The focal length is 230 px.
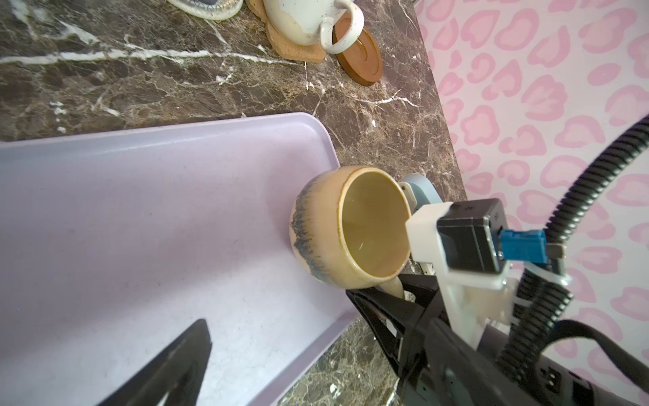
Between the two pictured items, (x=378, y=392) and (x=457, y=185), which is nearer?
(x=378, y=392)

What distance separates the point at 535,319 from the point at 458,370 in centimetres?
6.3

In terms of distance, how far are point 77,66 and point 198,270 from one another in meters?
0.161

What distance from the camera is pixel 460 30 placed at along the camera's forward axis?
56.4cm

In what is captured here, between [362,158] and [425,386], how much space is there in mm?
253

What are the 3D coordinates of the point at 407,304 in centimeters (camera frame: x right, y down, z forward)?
(7.0, 7.3, 17.4)

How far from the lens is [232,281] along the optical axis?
191 millimetres

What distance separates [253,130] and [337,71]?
182 mm

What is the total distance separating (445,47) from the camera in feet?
1.951

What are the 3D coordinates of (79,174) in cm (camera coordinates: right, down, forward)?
(-15.4, -1.7, 14.8)

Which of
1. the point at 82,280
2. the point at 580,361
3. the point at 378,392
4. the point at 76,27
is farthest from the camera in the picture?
the point at 580,361

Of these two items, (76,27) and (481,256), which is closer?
(481,256)

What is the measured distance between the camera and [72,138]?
0.143m

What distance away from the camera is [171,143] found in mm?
183

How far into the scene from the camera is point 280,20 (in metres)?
0.250

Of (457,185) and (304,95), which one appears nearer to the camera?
(304,95)

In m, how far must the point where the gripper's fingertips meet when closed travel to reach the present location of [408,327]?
0.098

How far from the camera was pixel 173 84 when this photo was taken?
0.646 feet

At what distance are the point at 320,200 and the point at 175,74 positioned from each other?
165 mm

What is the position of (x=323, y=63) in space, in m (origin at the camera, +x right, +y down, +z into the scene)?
(0.010, -0.183, 0.320)

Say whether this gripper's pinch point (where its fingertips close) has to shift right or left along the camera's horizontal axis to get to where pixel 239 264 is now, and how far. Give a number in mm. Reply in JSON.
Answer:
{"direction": "left", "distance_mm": 66}

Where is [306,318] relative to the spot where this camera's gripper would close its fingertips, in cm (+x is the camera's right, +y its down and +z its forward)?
(-0.9, 5.6, 13.1)

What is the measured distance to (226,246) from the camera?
19.4 centimetres

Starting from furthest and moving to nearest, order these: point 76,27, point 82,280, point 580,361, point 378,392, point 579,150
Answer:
point 580,361, point 579,150, point 378,392, point 76,27, point 82,280

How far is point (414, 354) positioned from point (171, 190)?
0.213 metres

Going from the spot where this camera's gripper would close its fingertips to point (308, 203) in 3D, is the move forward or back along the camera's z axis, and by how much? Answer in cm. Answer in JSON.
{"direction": "forward", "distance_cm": 9.0}

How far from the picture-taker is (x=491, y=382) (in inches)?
2.44
